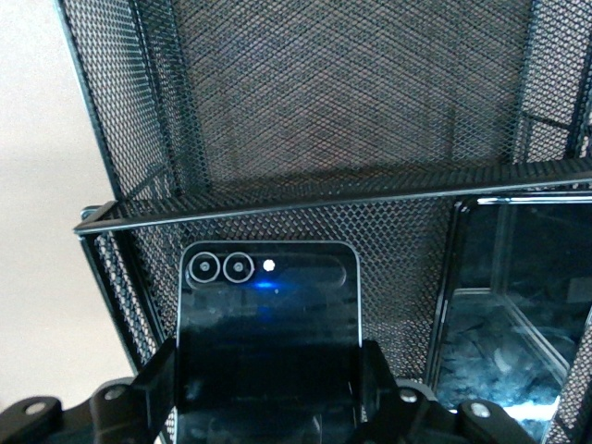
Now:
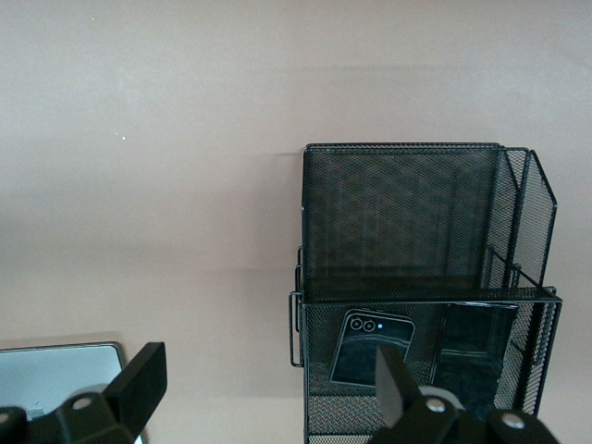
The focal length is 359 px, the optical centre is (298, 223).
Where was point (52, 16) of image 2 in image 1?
out of view
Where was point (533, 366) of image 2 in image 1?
out of view
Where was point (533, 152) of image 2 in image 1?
out of view
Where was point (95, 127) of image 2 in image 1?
out of view
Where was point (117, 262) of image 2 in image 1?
out of view
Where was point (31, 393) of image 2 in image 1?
out of view
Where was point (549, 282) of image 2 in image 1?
out of view
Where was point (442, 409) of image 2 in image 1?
on the gripper
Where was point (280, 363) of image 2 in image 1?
hidden
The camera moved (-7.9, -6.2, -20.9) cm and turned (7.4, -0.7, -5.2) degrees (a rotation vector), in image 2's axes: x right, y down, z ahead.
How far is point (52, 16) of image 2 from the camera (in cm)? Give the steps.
In image 1: out of view, so can't triangulate
Depth ≈ 41.1 cm
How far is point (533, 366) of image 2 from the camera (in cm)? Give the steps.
In image 1: out of view, so can't triangulate
Depth ≈ 37.5 cm
